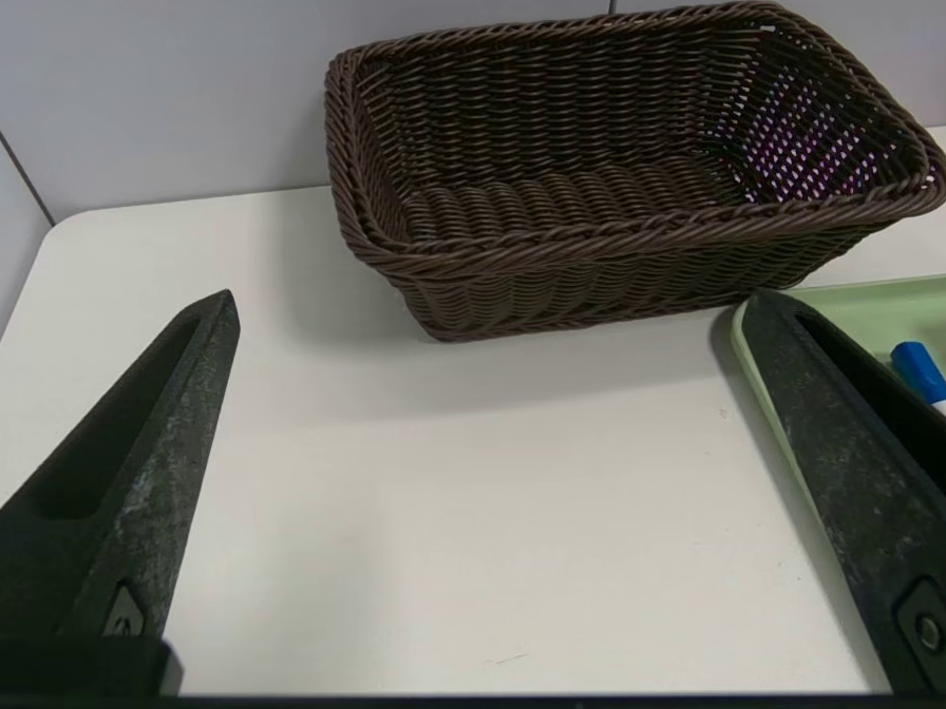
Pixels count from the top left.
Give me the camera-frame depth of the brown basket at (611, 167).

48 cm.

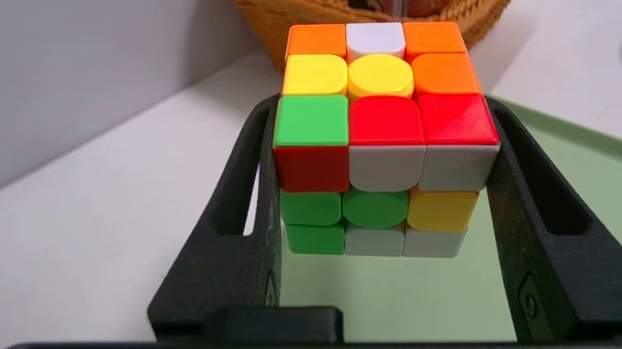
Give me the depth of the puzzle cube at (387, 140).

10 cm.

